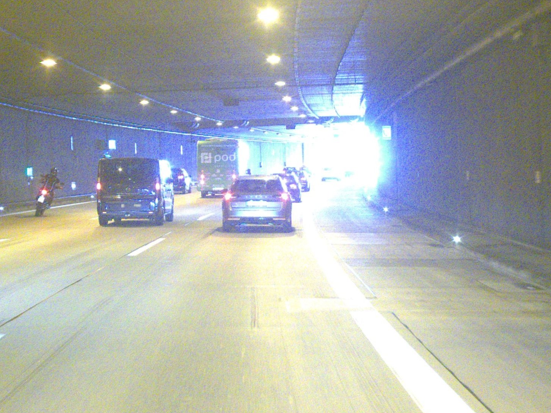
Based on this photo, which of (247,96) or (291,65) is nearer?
(291,65)

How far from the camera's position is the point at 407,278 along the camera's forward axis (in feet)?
62.5

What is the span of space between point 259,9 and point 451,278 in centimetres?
1158

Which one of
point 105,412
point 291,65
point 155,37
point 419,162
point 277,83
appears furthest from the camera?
point 277,83

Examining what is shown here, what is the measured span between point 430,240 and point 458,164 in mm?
6892

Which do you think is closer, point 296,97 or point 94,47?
point 94,47

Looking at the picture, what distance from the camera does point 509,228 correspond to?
1077 inches

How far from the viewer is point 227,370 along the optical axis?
33.1 ft

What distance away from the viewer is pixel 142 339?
11.9m

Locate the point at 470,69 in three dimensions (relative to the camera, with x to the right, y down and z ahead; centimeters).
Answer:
(489, -339, 3251)

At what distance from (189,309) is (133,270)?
5.88 metres

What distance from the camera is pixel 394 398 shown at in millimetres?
8951

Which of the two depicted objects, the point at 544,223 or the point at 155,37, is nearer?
the point at 544,223

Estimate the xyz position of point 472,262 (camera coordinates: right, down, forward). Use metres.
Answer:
(3.42, 0.96, 22.66)

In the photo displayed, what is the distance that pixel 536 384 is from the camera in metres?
9.56

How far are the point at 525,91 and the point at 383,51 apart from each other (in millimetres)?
16185

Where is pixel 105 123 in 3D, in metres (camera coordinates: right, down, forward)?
(-9.65, -4.67, 73.20)

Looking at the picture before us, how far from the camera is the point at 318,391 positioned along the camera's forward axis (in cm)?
913

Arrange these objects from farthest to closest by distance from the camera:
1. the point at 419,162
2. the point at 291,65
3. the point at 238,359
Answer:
the point at 419,162 → the point at 291,65 → the point at 238,359

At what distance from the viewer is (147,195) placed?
3564 centimetres

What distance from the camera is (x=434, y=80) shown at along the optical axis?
37778 millimetres

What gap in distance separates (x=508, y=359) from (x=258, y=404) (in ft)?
10.1

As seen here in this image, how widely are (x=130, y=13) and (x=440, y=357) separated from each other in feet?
63.1
